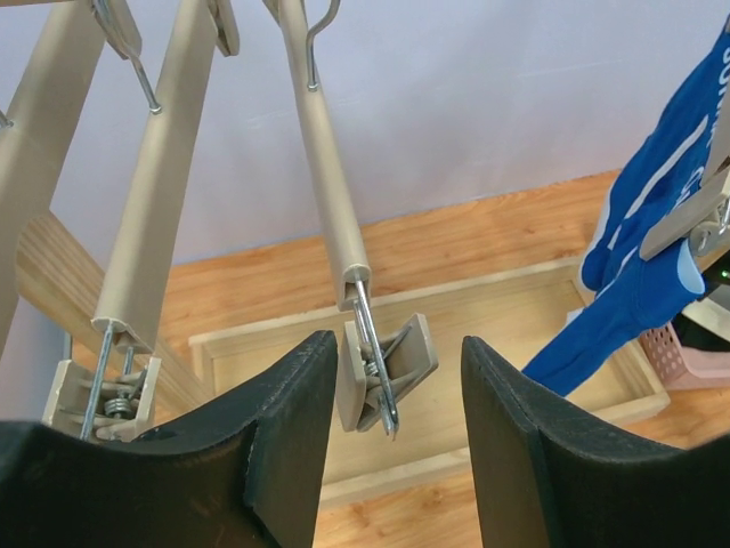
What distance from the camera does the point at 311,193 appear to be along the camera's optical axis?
72.4 centimetres

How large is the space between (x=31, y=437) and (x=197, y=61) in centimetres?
23.1

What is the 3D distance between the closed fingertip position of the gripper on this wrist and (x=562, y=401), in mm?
67

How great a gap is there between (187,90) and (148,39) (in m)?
0.340

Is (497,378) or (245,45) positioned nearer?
(497,378)

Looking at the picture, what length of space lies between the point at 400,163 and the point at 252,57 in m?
0.265

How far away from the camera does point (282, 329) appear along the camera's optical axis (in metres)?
0.656

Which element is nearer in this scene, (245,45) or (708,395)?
(245,45)

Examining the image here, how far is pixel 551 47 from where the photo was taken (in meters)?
0.627

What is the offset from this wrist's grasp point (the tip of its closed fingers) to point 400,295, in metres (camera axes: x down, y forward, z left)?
(0.009, 0.527, -0.042)

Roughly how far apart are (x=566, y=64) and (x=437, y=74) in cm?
19.1

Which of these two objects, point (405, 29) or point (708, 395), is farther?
point (708, 395)

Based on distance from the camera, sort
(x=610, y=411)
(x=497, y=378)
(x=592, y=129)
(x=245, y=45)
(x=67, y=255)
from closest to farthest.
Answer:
(x=497, y=378)
(x=67, y=255)
(x=245, y=45)
(x=610, y=411)
(x=592, y=129)

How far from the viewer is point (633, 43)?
0.658 metres

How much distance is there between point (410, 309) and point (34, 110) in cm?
54.0

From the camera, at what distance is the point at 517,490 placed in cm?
7.5

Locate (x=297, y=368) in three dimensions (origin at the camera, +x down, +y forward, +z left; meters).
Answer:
(0.021, 0.111, 0.015)

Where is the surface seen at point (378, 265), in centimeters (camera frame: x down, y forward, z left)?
(-1.3, 76.3, -2.1)

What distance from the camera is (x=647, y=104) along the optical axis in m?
0.765

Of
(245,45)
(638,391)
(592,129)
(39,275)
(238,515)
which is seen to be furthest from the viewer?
(592,129)

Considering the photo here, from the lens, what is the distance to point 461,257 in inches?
30.33

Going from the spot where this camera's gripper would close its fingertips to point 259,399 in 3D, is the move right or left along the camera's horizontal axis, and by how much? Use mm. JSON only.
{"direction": "left", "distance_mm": 28}

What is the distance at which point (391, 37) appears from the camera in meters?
0.561

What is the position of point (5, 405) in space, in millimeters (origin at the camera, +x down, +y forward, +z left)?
(146, 562, 398)

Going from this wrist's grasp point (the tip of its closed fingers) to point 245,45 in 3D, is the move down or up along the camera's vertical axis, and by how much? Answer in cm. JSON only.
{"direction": "up", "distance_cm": 26.1}

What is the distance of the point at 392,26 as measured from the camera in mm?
550

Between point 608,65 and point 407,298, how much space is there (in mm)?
437
